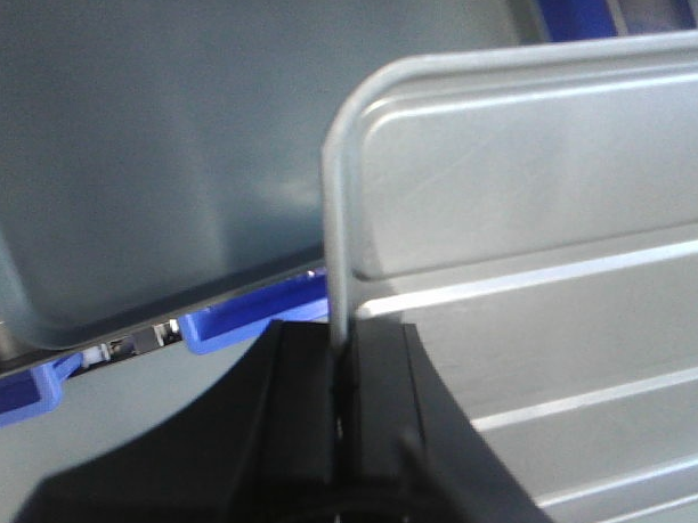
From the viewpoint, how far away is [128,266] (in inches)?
11.91

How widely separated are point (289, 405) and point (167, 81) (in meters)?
0.27

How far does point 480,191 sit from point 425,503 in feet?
0.30

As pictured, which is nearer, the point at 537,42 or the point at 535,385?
the point at 535,385

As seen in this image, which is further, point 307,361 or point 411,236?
point 411,236

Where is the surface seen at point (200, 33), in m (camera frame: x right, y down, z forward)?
(-0.082, -0.126, 0.306)

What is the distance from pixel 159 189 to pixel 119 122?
41 mm

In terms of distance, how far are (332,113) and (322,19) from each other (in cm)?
5.4

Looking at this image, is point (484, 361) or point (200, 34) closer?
point (484, 361)

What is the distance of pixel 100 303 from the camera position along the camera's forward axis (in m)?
0.30

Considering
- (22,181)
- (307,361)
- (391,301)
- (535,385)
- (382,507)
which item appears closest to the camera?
(382,507)

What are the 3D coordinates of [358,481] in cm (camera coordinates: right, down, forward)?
(0.1, 2.8, 7.2)

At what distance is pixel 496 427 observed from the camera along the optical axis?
16.9 cm

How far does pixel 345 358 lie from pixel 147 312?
0.730ft

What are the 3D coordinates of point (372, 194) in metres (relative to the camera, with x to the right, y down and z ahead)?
(0.005, -0.016, 0.131)

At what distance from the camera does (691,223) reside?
0.546 feet

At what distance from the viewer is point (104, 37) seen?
0.30 m

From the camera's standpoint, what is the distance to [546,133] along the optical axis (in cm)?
13.8

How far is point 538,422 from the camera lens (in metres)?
0.17

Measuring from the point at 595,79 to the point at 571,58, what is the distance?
1.3 centimetres

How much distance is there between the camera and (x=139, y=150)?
303mm

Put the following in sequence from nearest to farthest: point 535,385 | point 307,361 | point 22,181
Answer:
point 307,361
point 535,385
point 22,181

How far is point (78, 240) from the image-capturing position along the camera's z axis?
0.30m
